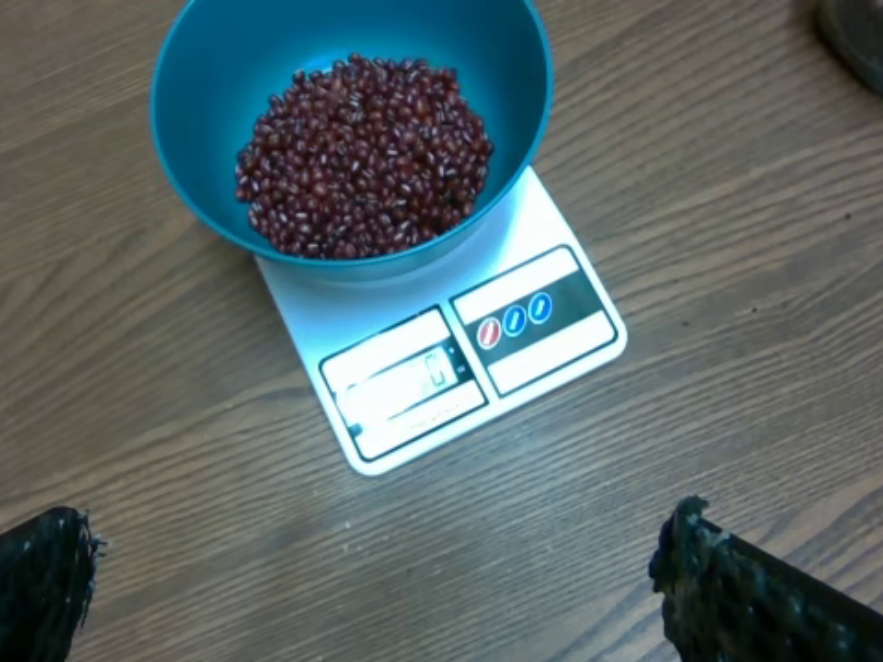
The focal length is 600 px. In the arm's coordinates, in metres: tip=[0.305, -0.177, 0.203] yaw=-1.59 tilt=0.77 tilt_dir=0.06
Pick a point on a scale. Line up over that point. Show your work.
Scale: at (436, 346)
Spot straight below the gripper: (410, 529)
Gap right in the picture ≈ 0.014 m
Gap up in the picture ≈ 0.086 m
Picture right, in the arm's axes = (cos(yaw), sin(yaw)) = (cos(-1.59), sin(-1.59)) = (-0.019, -1.000)
Picture up, in the arm's axes = (-sin(yaw), cos(yaw)) = (1.000, -0.019)
Move = gap right × picture right + gap up × picture up = 0.014 × (-0.019, -1.000) + 0.086 × (1.000, -0.019) = (0.086, -0.016) m
Target = tip + move = (0.305, -0.177) + (0.086, -0.016) = (0.391, -0.193) m
Length of the move = √(0.086² + (-0.016)²) = 0.087 m
Lined up to begin with (within 0.02 m)? 0.087 ≥ 0.02, so no
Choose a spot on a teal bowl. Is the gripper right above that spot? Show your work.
Teal bowl: at (240, 45)
Spot straight below the gripper: (410, 529)
Gap right in the picture ≈ -0.078 m
Gap up in the picture ≈ 0.223 m
Picture right, in the arm's axes = (cos(yaw), sin(yaw)) = (cos(-1.59), sin(-1.59)) = (-0.019, -1.000)
Picture up, in the arm's axes = (-sin(yaw), cos(yaw)) = (1.000, -0.019)
Move = gap right × picture right + gap up × picture up = -0.078 × (-0.019, -1.000) + 0.223 × (1.000, -0.019) = (0.224, 0.074) m
Target = tip + move = (0.305, -0.177) + (0.224, 0.074) = (0.529, -0.103) m
Length of the move = √(0.224² + 0.074²) = 0.236 m
Lined up (within 0.02 m)? 0.236 ≥ 0.02, so no
